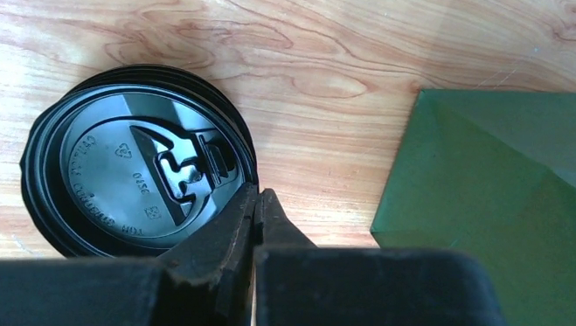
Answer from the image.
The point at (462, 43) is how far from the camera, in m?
0.209 m
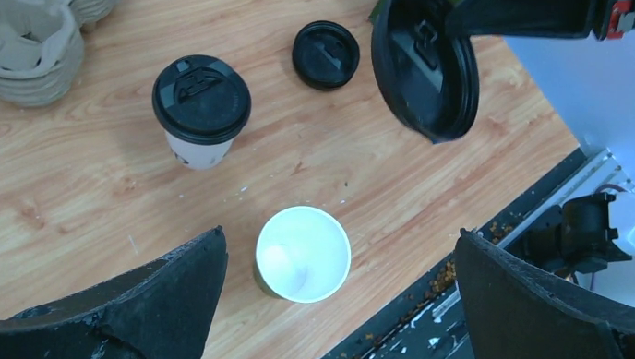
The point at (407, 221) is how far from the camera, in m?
0.534 m
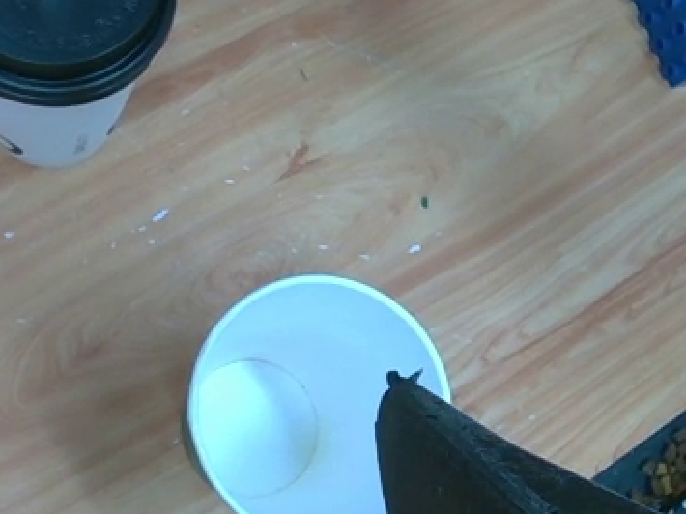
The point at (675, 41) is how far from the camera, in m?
0.489 m
